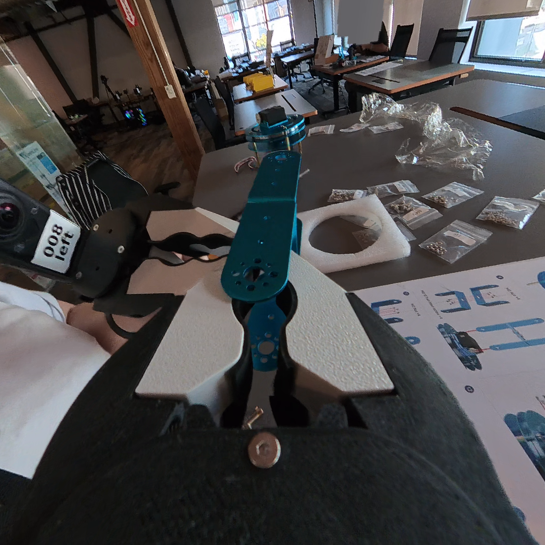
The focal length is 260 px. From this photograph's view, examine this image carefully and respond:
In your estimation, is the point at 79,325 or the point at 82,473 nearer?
the point at 82,473

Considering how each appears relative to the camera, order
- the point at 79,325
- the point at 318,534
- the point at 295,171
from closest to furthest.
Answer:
the point at 318,534 → the point at 295,171 → the point at 79,325

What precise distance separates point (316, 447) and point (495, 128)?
0.639m

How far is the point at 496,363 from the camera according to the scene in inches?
7.64

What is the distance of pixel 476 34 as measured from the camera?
3793 mm

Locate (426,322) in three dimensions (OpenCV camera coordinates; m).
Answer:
(0.133, 0.043, 0.232)

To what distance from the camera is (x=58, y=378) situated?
0.755ft

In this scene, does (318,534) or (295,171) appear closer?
(318,534)

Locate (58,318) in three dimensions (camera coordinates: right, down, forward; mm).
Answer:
(-249, 52, 304)

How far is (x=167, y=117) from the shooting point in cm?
319.7

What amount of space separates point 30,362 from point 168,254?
0.153 m

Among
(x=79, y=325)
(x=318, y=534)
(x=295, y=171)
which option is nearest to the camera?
(x=318, y=534)

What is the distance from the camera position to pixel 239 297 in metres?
0.095

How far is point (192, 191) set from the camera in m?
3.448

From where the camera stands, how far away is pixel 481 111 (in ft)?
1.755

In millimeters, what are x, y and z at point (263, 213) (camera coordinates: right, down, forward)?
(-4, -28, 121)

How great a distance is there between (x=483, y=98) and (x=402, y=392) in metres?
0.793

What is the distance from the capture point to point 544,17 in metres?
3.005

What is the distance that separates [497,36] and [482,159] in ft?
16.962

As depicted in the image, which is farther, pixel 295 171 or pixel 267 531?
pixel 295 171

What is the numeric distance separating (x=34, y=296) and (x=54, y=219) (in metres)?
0.181

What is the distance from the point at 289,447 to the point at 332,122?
78.9cm

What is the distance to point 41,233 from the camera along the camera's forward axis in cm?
17.5
